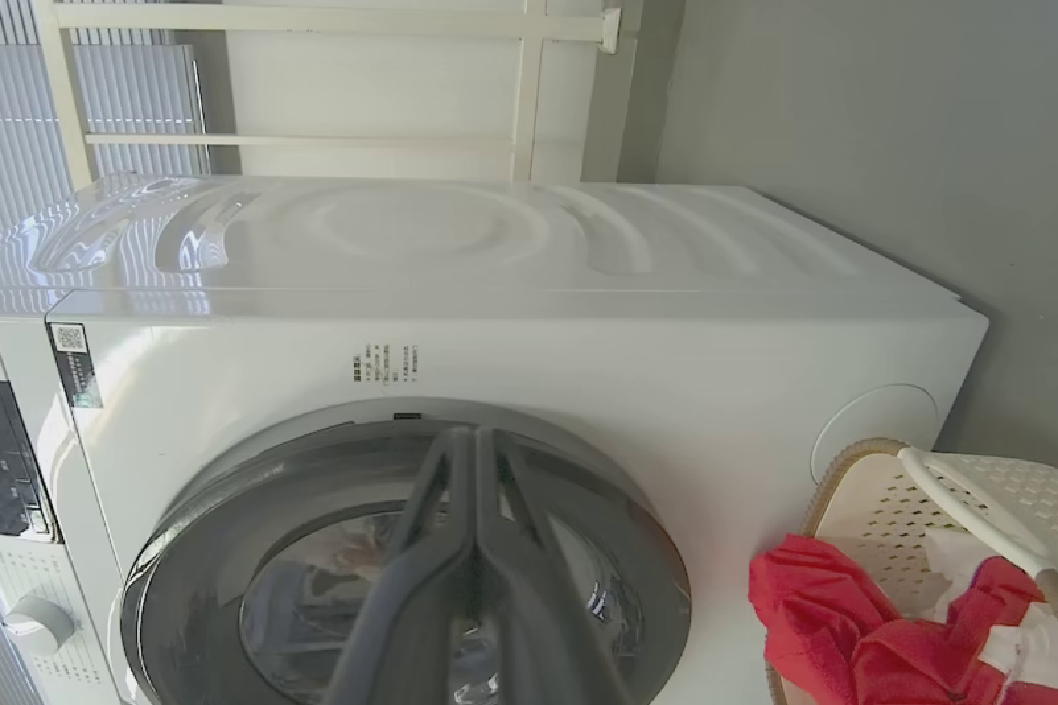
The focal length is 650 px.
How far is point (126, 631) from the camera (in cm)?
47.9
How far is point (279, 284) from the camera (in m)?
0.443
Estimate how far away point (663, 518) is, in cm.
50.0
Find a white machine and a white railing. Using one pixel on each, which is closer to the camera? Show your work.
White machine: at (193, 365), depth ~ 41.2 cm
White railing: at (522, 24), depth ~ 98.7 cm
Comparison: 41.2 < 98.7
Answer: white machine
